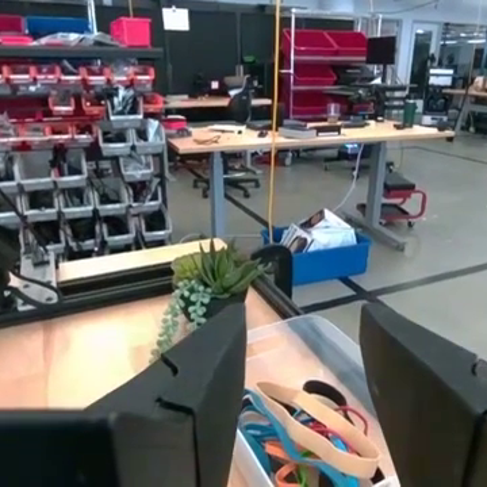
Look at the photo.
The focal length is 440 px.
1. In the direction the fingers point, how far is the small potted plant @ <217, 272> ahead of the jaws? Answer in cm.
39.7 cm
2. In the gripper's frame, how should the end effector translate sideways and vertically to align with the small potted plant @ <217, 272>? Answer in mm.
64 mm to the left and 164 mm down
